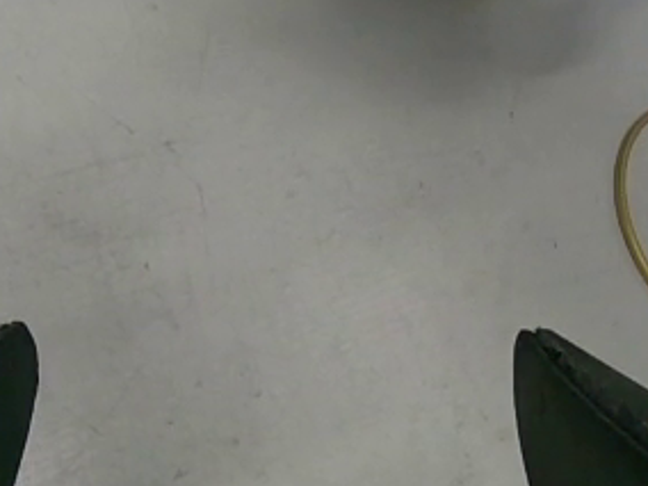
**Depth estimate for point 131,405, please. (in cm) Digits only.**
32.5

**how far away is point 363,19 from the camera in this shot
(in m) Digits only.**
0.430

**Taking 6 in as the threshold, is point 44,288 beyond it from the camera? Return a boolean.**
True

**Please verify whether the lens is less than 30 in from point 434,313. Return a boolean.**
True

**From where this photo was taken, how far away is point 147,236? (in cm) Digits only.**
35.0

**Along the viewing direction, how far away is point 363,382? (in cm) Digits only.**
36.3

